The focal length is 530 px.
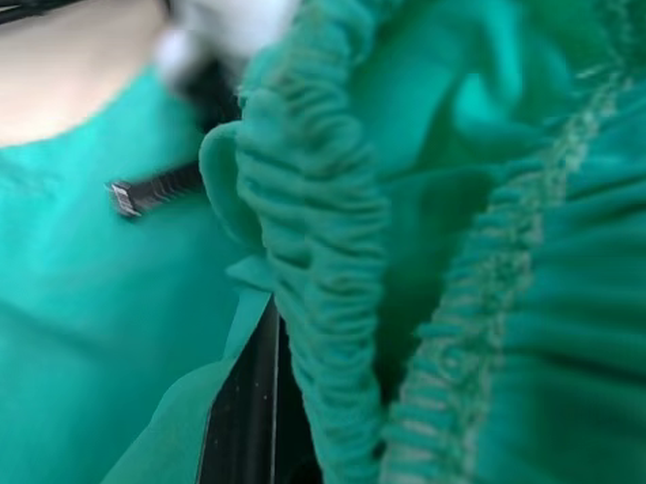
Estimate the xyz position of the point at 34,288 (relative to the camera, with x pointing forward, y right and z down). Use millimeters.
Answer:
(188, -104, 17)

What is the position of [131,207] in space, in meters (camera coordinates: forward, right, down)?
(0.204, -0.075, -0.014)

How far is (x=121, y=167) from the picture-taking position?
8.39 inches

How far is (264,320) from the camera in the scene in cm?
7.2

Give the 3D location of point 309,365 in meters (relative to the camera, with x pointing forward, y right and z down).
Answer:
(0.064, -0.002, 0.015)

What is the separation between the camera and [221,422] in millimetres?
65

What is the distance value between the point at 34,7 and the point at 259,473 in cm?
29.5

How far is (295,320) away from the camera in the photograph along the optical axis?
64mm

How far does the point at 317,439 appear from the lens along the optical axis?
0.063 m

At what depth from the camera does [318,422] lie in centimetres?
6.4

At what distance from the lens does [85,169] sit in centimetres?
21.4

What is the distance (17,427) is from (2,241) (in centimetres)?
7.5

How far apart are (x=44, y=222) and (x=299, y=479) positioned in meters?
0.179

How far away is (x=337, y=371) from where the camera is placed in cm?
6.3

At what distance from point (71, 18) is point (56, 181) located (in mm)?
112

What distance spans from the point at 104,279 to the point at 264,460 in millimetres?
151

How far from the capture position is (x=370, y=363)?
63mm
